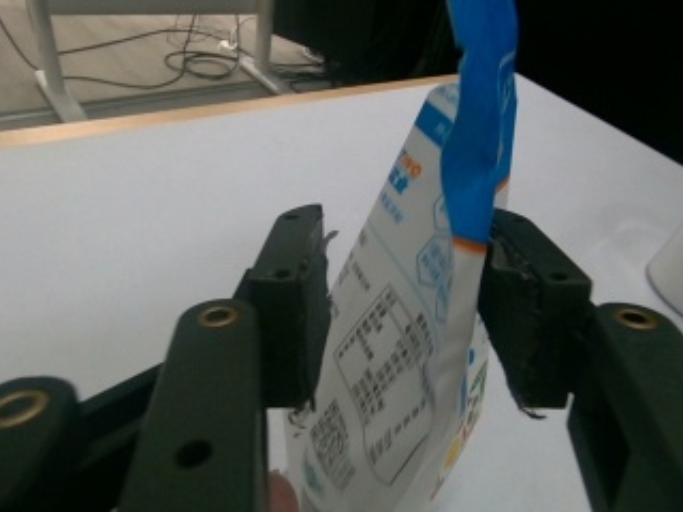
Q: Estimate how far from the lens the surface at (58, 193) is. Report lengths in millimetres.
A: Seen from the camera, the surface at (58, 193) lies at a depth of 285 millimeters.
Q: Estimate how far from the lens the surface at (188, 190) is. Report lengths in millimetres.
A: Seen from the camera, the surface at (188, 190) lies at a depth of 309 millimeters.
Q: Estimate how far from the lens the pouch at (408, 321) is. Report lengths in millimetres.
A: Seen from the camera, the pouch at (408, 321) lies at a depth of 96 millimeters.
